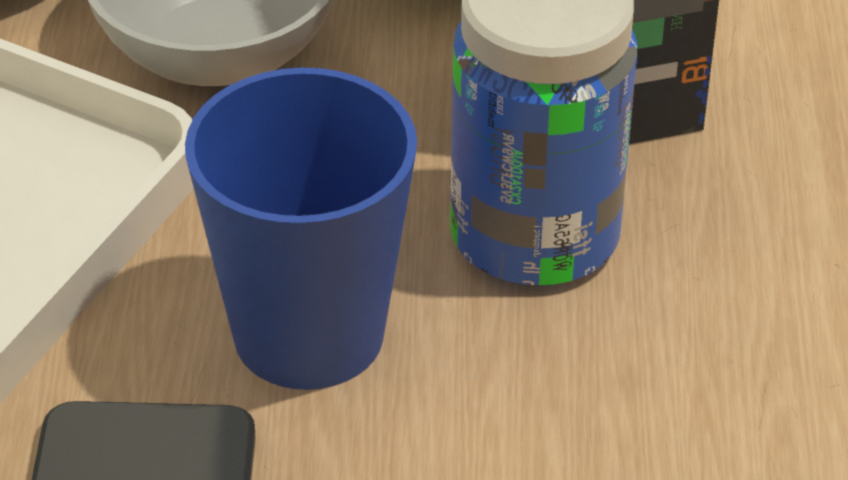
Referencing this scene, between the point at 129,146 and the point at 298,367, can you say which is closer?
the point at 298,367

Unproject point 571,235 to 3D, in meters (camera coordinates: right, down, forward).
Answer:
(0.050, -0.002, 0.787)

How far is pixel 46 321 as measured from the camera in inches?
30.61

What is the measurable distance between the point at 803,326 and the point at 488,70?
0.15 m

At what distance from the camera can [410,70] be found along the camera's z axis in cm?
89.3

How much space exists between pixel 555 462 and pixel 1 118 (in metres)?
0.26

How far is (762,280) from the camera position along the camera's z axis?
0.81 m

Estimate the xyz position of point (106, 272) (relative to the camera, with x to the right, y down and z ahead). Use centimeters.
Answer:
(-11.1, 1.1, 80.5)

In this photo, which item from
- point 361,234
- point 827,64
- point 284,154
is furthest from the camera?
point 827,64

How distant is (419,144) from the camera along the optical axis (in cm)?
86.2

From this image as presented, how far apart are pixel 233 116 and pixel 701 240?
18.2 centimetres

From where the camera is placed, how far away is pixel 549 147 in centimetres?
75.7

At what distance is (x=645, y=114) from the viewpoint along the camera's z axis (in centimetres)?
85.4

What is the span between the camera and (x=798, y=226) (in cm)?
83.2

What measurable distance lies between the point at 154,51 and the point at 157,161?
0.04 meters

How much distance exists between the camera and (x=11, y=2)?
3.023 ft

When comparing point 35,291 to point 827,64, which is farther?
point 827,64
